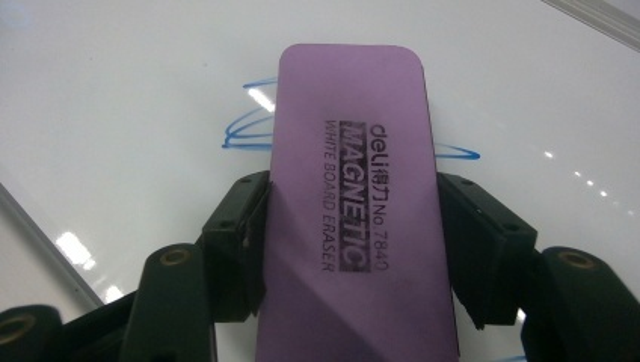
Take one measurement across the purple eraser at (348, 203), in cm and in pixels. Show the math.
Real size ≈ 4.3 cm
Endpoints: (269, 203), (438, 203)
Size in the image = 438 − 269 = 169 px
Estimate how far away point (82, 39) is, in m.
0.15
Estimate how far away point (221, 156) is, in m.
0.13
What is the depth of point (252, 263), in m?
0.07
